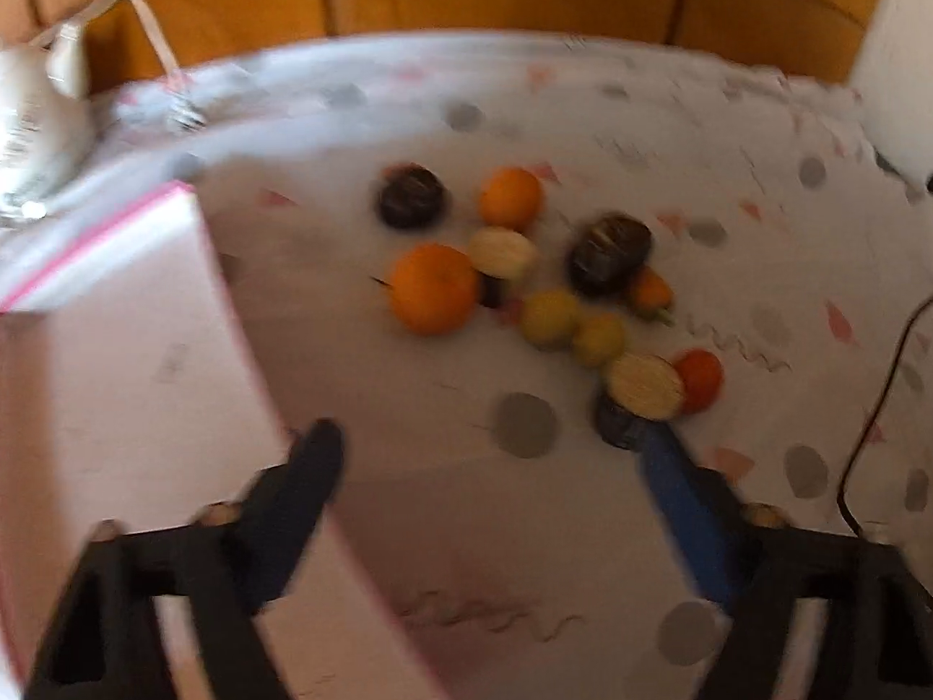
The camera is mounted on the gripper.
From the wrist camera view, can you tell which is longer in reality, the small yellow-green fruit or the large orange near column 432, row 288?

large orange

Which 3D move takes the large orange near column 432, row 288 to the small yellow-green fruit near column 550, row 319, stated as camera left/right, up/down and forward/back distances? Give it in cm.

right by 5.1 / down by 1.4 / forward by 1.2

